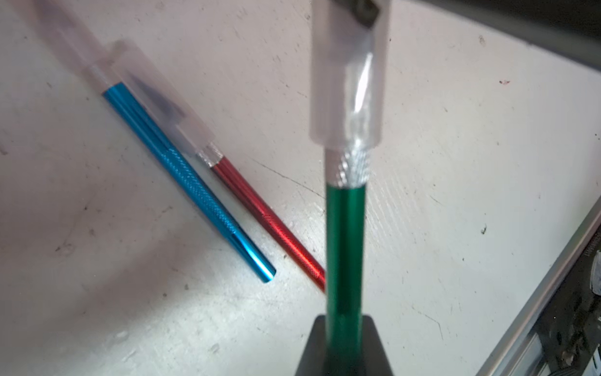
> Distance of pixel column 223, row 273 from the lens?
Close to 147 mm.
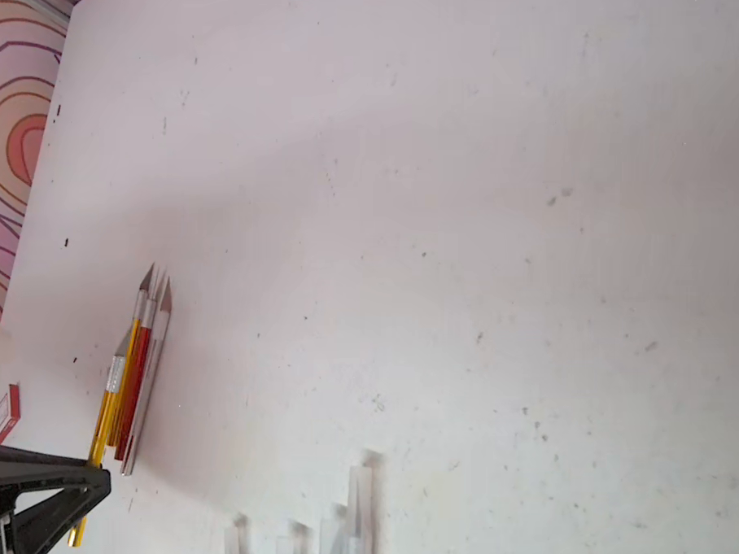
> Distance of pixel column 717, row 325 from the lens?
Close to 202 mm.
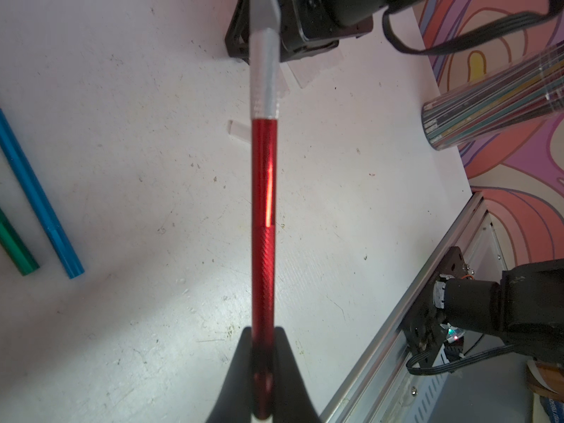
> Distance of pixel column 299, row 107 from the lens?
Close to 249 mm.
